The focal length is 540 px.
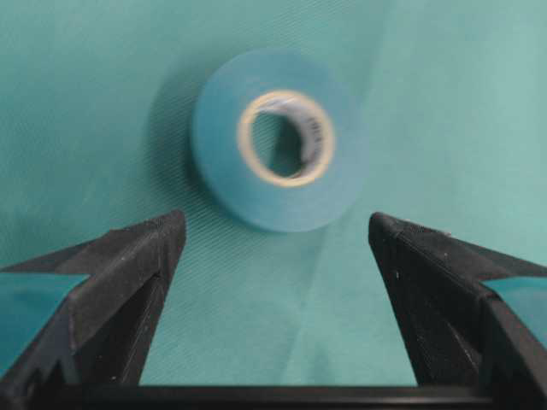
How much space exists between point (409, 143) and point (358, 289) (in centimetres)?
6.9

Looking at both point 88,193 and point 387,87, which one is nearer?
point 88,193

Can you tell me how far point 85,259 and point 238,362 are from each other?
0.105 m

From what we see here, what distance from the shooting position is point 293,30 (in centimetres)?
22.5

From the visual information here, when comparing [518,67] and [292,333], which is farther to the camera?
[518,67]

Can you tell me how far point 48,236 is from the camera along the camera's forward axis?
184 millimetres

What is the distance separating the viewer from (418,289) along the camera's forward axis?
0.441 feet

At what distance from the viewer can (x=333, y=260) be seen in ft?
0.726

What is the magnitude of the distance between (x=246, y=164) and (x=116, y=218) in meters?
0.050

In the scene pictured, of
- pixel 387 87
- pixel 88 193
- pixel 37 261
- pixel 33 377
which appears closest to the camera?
pixel 33 377

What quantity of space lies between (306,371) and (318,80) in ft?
0.369

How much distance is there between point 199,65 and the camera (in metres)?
0.209

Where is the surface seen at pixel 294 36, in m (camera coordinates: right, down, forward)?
(0.013, -0.068, 0.225)

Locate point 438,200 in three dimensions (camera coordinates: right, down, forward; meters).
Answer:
(0.077, 0.000, 0.242)

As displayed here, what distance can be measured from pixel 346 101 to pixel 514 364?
0.456 ft

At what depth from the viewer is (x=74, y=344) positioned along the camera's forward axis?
0.098 metres

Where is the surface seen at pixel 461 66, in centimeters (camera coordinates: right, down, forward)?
(9.3, -6.4, 25.5)

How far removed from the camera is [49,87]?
18.8 cm

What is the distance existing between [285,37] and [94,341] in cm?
14.6

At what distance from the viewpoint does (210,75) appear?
21.0 cm

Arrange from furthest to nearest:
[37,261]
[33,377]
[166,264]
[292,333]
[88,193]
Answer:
[292,333], [88,193], [166,264], [37,261], [33,377]

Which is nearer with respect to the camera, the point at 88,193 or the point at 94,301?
the point at 94,301

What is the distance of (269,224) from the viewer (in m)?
0.192
